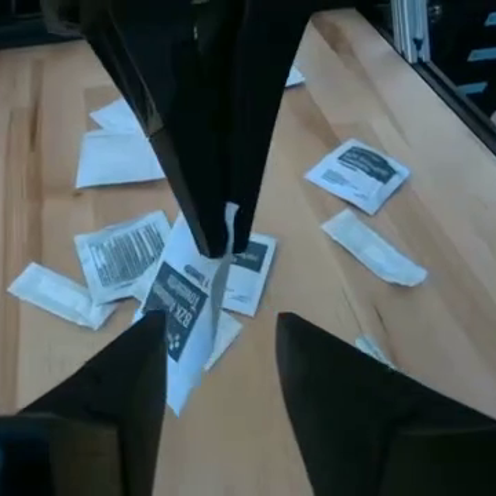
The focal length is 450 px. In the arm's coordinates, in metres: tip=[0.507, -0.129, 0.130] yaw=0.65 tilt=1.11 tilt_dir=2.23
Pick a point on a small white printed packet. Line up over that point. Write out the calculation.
Small white printed packet: pixel (190, 310)
Spot straight below the gripper: (223, 344)
Gap right in the picture ≈ -0.008 m
Gap up in the picture ≈ 0.008 m
Picture right, in the arm's axes = (cos(yaw), sin(yaw)) = (cos(0.65), sin(0.65)) = (0.796, 0.605)
Picture up, in the arm's axes = (-sin(yaw), cos(yaw)) = (-0.605, 0.796)
Move = gap right × picture right + gap up × picture up = -0.008 × (0.796, 0.605) + 0.008 × (-0.605, 0.796) = (-0.011, 0.002) m
Target = tip + move = (0.507, -0.129) + (-0.011, 0.002) = (0.496, -0.127) m
Length of the move = √((-0.011)² + 0.002²) = 0.011 m
Lined up already (within 0.02 m)? 0.011 < 0.02, so yes
